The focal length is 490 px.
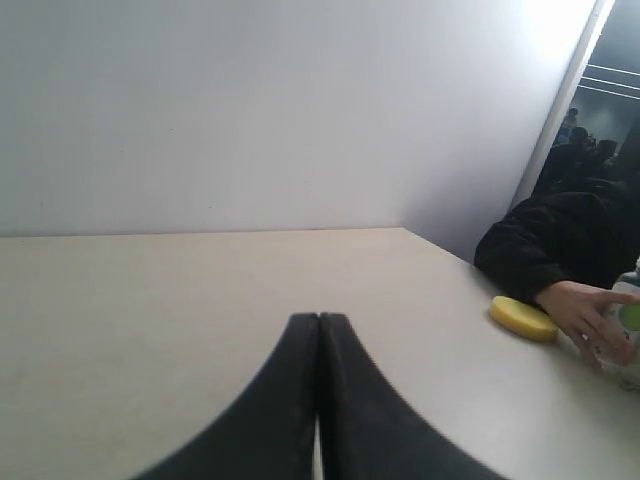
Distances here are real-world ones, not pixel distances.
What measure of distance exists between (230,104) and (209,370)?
418 mm

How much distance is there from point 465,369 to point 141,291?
40.9 centimetres

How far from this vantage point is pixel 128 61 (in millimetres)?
637

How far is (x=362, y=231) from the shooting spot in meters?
1.050

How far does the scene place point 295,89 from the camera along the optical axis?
0.811 m

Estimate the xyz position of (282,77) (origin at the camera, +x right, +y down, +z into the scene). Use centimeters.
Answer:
(-5.6, -22.3, 78.5)

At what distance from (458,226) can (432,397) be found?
0.819 m

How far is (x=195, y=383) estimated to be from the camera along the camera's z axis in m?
0.462

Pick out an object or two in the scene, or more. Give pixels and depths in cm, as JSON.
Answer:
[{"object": "yellow bottle", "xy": [522, 318], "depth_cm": 74.9}, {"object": "tabletop", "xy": [151, 320], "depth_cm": 53.8}, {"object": "green-labelled bottle", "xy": [630, 313], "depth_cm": 62.8}]

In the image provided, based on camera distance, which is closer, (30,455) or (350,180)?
(30,455)

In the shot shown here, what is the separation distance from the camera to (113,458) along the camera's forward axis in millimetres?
364

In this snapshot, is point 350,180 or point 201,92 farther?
point 350,180

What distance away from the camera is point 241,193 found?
831 millimetres

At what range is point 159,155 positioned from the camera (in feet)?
2.343

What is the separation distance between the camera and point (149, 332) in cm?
51.8

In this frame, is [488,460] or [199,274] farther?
[199,274]

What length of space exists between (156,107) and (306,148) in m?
0.281

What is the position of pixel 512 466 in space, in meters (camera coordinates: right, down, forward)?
(0.184, 0.236, 0.472)
